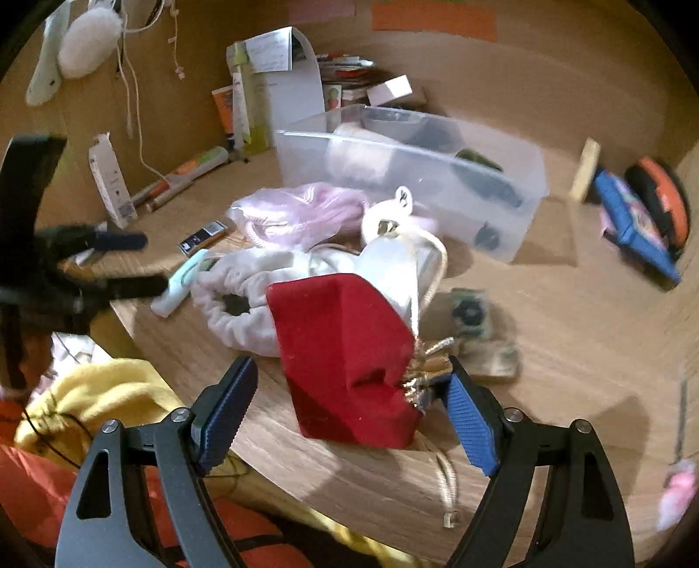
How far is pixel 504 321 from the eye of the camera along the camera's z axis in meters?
0.152

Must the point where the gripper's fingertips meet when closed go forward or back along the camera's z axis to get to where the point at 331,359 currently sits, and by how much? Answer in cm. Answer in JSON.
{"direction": "back", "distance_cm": 3.1}

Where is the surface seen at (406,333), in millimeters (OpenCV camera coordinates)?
(22, 16, 93)

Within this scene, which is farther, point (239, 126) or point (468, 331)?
point (239, 126)

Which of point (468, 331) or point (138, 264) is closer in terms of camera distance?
point (468, 331)

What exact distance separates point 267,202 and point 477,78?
375mm

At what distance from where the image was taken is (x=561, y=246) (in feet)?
0.662

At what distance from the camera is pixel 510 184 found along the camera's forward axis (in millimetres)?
146

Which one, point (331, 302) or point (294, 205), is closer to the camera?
point (331, 302)

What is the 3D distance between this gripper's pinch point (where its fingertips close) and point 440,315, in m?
0.069

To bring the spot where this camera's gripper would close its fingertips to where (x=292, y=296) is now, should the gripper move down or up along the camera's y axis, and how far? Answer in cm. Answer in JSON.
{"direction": "up", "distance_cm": 3.4}

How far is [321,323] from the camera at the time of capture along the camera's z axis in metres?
0.098

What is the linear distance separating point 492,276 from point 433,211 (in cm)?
7.2

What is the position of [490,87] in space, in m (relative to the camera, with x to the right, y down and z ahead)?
(0.219, -0.304, 0.272)

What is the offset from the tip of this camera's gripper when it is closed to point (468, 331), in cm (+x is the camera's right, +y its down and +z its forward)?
(6.9, -1.3, 1.0)

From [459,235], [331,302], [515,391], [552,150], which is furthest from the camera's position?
[552,150]

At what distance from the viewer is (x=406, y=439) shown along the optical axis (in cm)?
9.7

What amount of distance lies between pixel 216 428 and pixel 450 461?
4.02 inches

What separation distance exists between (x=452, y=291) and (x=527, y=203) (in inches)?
3.36

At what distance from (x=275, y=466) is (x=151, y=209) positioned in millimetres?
368

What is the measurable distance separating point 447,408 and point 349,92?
39.2 centimetres

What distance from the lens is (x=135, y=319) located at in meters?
0.167

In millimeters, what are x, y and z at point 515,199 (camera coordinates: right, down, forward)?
(119, -63, 152)

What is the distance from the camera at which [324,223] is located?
0.548ft

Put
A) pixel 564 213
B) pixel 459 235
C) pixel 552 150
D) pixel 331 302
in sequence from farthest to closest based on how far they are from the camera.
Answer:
pixel 552 150, pixel 564 213, pixel 459 235, pixel 331 302

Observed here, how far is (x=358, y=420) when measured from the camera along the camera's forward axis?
0.327 feet

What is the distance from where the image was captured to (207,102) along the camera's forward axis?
34.3cm
